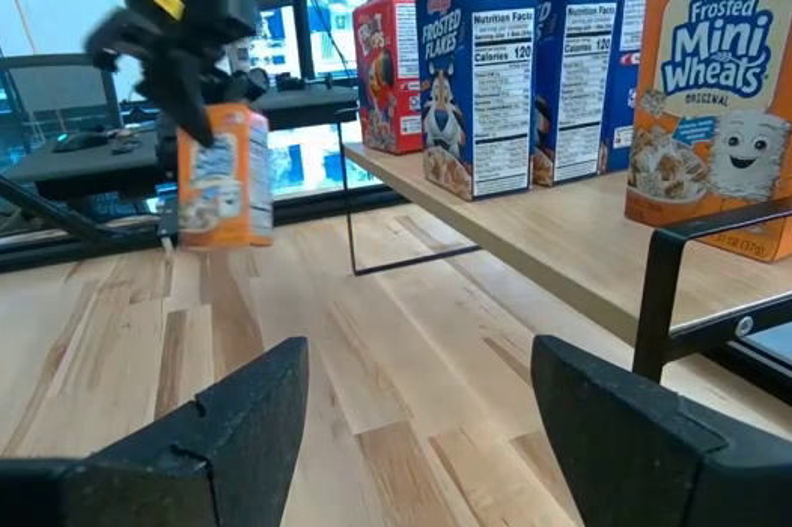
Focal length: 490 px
1. Which of these two is farther away from the gripper's fingertips: the red box at (x=389, y=53) or the blue box at (x=476, y=35)?
red box
2. With the orange box at (x=225, y=170) as the goal, is the required motion of the blue box at (x=476, y=35) to the left or to the right in the image?
left
3. In camera depth, does carrying the blue box at (x=476, y=35) to the orange box at (x=225, y=170) take it farther from the lens or closer to the lens?
farther
4. To drag the orange box at (x=225, y=170) across to the blue box at (x=476, y=35), does it go up or down in the image?
up
